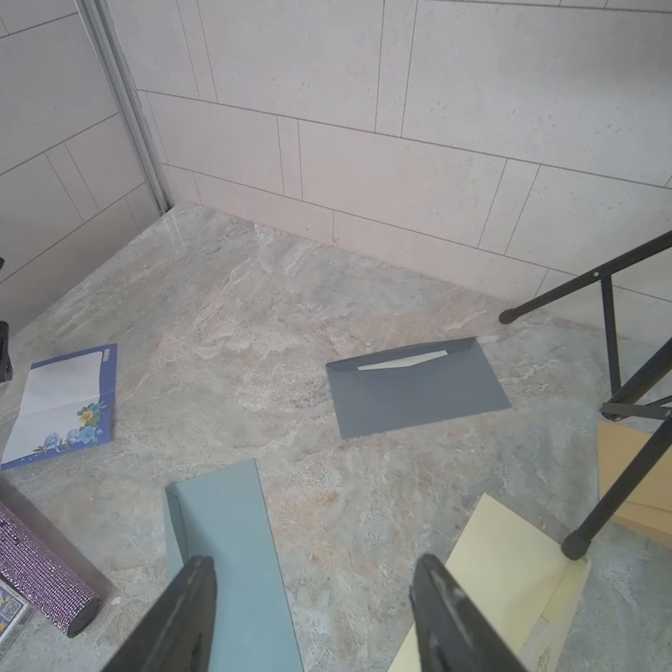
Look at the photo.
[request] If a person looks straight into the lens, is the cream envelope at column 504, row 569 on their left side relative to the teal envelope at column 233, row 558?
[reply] yes
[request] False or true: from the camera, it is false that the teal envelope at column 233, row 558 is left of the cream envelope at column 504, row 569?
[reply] false
